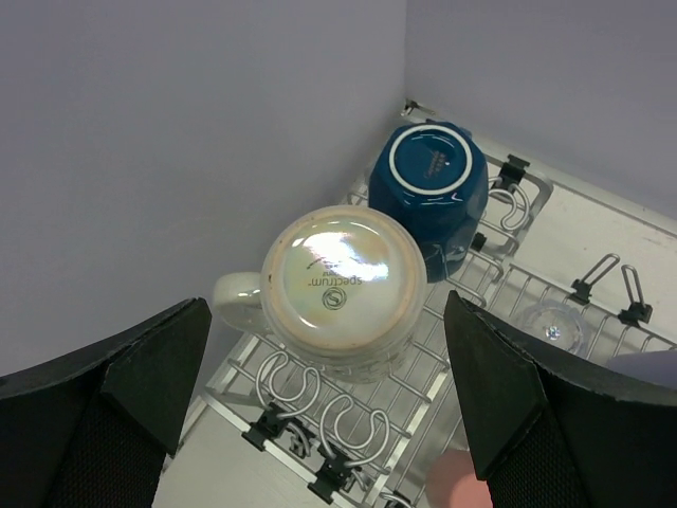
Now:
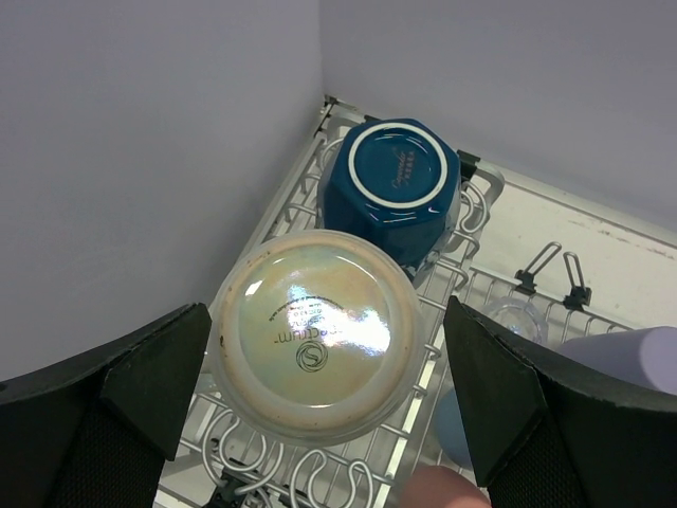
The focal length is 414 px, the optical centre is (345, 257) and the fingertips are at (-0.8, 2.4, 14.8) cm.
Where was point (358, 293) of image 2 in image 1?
[376, 256]
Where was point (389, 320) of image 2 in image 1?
[397, 278]
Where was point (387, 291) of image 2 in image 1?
[398, 257]
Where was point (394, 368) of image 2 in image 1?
[394, 314]
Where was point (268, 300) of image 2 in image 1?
[308, 253]
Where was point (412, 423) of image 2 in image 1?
[435, 393]
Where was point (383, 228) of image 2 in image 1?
[411, 210]
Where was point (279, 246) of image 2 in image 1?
[322, 214]
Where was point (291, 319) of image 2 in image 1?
[322, 270]
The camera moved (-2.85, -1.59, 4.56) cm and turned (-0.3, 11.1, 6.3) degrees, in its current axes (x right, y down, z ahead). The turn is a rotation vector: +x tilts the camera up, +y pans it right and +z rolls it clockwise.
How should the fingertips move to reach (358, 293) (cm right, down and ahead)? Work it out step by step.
In image 1: (376, 256)
Lens distortion: small
With the camera's turn undone = (376, 256) rotated by (0.3, -11.1, -6.3) degrees = (295, 255)
Shift in x = 295 - 358 = -63 px
Pixels from centre = 295 - 345 = -50 px
Depth = (focal length * move right - pixels from centre * move ahead) / shift = (414 * (-2.85) - (-50) * 4.56) / (-63) = (-1179.9 - (-228)) / (-63) = -951.9 / (-63) = 15.1 cm
Right of the camera = (x - centre x) * depth / focal length = (358 - 345) * 15.1 / 414 = 0.5 cm
Down from the camera = (y - centre y) * depth / focal length = (293 - 257) * 15.1 / 414 = 1.3 cm
From the fingertips = (right, down, depth) - fingertips = (0.5, 1.3, 15.1) - (-0.8, 2.4, 14.8) = (1.3, -1.1, 0.3) cm
Between the fingers? maybe
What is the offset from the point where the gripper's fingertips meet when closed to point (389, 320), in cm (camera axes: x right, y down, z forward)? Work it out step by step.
In image 1: (397, 278)
Lens distortion: small
With the camera's turn undone = (397, 278) rotated by (0.3, -11.1, -6.3) degrees = (318, 274)
Shift in x = 318 - 389 = -71 px
Pixels from centre = 318 - 345 = -27 px
Depth = (focal length * move right - pixels from centre * move ahead) / shift = (414 * (-2.85) - (-27) * 4.56) / (-71) = (-1179.9 - (-123.12)) / (-71) = -1056.78 / (-71) = 14.9 cm
Right of the camera = (x - centre x) * depth / focal length = (389 - 345) * 14.9 / 414 = 1.6 cm
Down from the camera = (y - centre y) * depth / focal length = (320 - 257) * 14.9 / 414 = 2.3 cm
From the fingertips = (right, down, depth) - fingertips = (1.6, 2.3, 14.9) - (-0.8, 2.4, 14.8) = (2.4, -0.1, 0.1) cm
Between the fingers? maybe
